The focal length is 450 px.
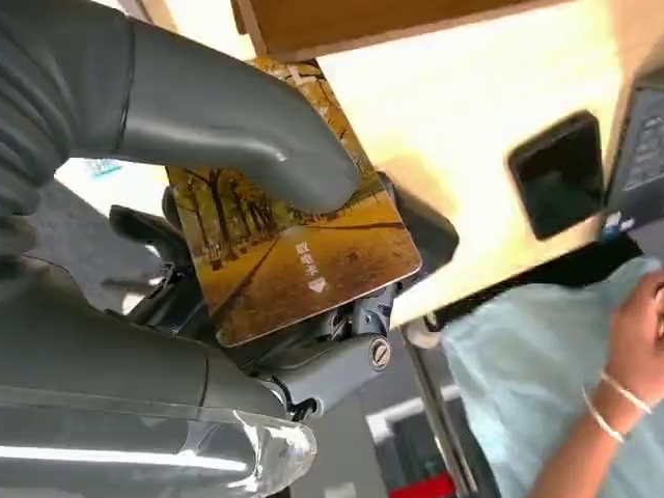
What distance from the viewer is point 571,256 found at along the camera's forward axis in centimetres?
63.0

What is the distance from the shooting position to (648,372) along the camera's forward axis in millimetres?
419

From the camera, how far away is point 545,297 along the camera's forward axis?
0.581m

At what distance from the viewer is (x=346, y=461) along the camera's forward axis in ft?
3.311

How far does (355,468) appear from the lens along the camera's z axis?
997 mm

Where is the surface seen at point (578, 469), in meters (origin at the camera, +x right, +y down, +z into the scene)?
(0.248, 0.222, 0.439)

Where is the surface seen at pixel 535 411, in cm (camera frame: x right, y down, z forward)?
(24.1, 19.2, 52.0)

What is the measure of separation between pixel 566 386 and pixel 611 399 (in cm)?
7.8

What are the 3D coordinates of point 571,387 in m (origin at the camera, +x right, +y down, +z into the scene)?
(0.277, 0.161, 0.508)

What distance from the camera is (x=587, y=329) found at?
0.536 metres

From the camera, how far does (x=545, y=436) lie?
0.503 m

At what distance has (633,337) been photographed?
434mm

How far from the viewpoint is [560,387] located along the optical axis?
0.514 meters
